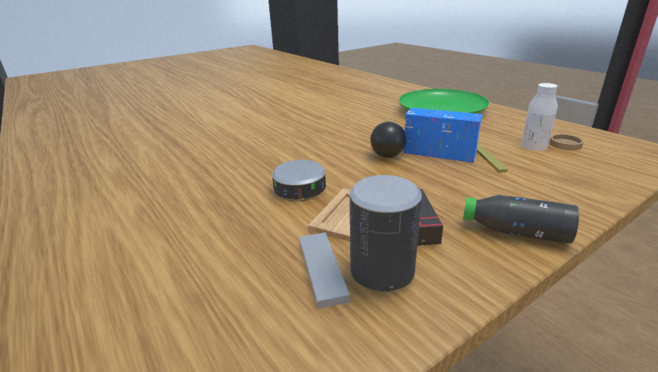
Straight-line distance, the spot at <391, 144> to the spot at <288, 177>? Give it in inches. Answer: about 8 inches
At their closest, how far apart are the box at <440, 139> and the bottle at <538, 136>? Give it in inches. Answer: about 4 inches
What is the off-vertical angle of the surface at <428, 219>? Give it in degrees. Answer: about 90°
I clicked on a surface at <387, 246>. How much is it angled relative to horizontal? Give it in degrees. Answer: about 90°
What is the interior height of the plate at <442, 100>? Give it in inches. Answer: about 1 inch
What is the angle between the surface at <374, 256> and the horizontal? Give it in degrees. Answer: about 90°
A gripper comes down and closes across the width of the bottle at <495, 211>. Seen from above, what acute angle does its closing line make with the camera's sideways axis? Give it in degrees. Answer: about 68°
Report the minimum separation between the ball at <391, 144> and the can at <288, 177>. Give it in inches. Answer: about 5 inches
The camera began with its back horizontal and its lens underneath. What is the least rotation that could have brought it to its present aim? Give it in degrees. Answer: about 62°
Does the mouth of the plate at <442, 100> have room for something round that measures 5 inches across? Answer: yes
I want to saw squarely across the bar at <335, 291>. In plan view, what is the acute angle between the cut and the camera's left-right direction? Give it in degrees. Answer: about 12°
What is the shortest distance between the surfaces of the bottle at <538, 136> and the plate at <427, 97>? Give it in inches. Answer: about 5 inches
